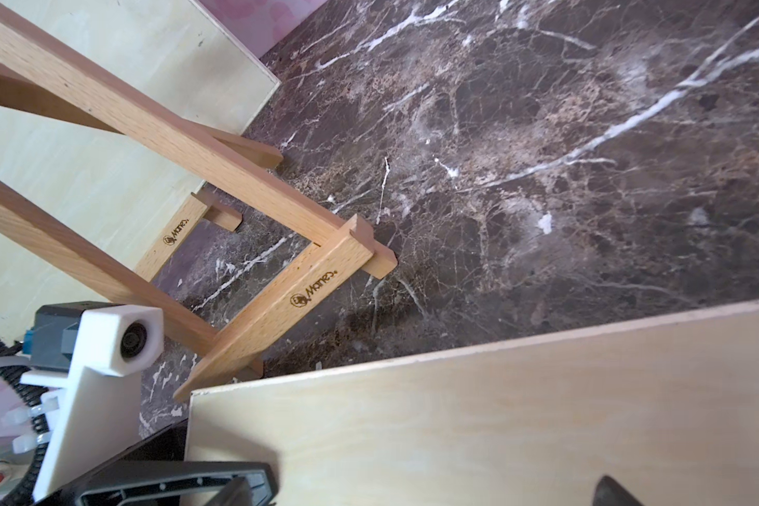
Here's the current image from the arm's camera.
the pale plywood board near [85, 173] depth value (inches) = 13.0
sideways and up-down TCP shift to the pale plywood board near [85, 173] (inches; positive means left and up) = (12.5, 0.3)
